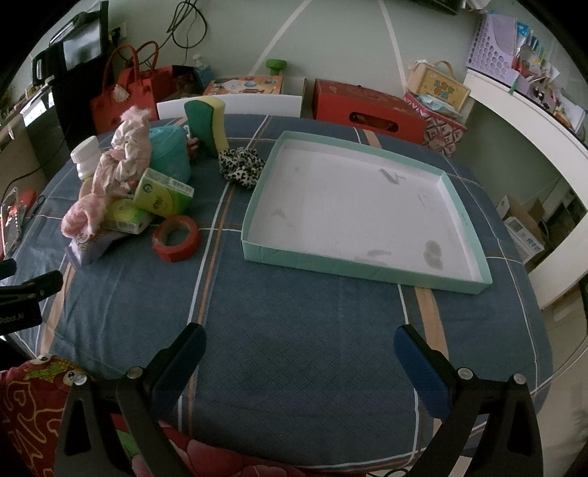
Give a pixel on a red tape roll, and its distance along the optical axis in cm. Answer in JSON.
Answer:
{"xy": [176, 239], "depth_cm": 22.6}

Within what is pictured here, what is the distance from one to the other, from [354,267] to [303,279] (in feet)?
0.160

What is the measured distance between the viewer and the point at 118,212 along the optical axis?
196mm

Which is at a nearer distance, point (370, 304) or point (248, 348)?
point (248, 348)

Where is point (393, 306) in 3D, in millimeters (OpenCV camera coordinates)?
(95, 47, 206)

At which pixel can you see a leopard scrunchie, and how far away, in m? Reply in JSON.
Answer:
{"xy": [241, 165], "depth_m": 0.268}

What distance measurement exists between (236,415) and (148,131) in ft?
0.923

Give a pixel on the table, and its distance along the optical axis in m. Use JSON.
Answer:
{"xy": [294, 330], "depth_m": 0.184}

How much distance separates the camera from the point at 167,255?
7.92 inches

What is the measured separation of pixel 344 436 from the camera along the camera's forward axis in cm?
13.4

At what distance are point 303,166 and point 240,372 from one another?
0.923 feet

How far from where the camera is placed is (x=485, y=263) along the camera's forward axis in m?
0.215

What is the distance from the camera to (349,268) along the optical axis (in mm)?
207

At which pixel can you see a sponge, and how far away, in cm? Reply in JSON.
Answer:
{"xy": [204, 122], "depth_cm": 27.0}

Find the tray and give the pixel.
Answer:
[367, 262]

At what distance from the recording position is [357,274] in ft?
0.698

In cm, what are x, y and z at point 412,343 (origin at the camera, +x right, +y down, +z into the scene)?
(5.0, 3.7, 8.4)

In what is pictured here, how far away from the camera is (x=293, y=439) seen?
5.17 inches

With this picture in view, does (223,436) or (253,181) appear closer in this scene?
(223,436)

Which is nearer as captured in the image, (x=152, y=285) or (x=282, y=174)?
(x=152, y=285)

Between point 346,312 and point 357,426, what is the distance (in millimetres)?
103

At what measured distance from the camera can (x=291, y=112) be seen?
484 millimetres
